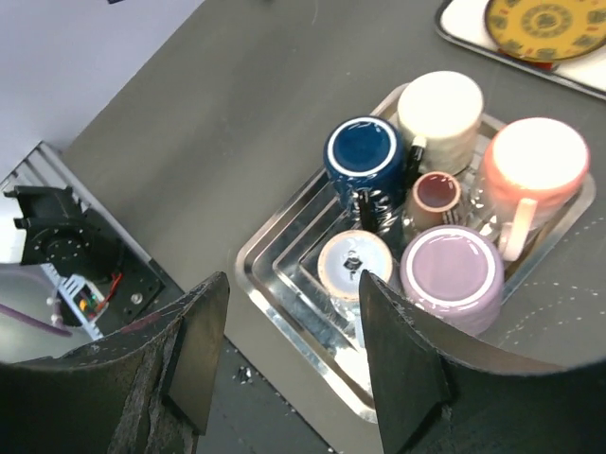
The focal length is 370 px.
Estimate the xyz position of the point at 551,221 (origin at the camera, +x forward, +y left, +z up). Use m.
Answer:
(0.381, -0.258, 0.009)

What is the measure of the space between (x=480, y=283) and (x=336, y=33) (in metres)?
0.438

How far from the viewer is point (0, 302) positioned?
55.7cm

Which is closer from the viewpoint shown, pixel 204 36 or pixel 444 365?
pixel 444 365

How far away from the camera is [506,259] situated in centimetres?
35.9

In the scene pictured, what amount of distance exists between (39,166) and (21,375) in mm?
745

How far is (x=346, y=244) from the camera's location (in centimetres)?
34.1

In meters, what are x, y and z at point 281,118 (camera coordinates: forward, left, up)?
(0.531, 0.030, 0.160)

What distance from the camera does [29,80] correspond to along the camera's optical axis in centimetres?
59.0

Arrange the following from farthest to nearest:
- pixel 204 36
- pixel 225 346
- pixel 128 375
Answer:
pixel 204 36 > pixel 225 346 > pixel 128 375

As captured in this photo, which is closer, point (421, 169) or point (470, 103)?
point (470, 103)

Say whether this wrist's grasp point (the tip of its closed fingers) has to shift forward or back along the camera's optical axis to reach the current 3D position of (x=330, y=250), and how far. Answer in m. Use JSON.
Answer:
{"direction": "forward", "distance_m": 0.193}

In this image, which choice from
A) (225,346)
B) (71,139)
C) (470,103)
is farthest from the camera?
(71,139)

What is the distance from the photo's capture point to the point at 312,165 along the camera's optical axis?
0.490 metres

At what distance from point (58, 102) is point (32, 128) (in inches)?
2.46

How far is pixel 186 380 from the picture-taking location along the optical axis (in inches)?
3.64

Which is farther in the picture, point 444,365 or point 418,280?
point 418,280

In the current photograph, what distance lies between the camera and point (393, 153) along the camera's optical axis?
1.207 feet

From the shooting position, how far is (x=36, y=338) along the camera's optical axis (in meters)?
0.518

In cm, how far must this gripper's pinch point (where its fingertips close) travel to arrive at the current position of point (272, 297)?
30.0

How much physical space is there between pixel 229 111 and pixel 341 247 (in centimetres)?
33.2

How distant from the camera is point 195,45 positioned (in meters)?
0.637

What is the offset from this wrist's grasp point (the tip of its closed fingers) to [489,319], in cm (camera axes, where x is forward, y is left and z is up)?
(18.4, -17.2, -6.0)

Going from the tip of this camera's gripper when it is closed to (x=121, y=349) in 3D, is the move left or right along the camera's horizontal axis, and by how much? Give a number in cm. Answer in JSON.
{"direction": "left", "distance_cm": 3.3}

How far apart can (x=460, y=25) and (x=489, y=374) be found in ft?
1.851

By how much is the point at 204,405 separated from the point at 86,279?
0.463 meters

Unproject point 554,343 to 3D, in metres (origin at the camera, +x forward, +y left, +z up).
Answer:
(0.350, -0.240, -0.109)
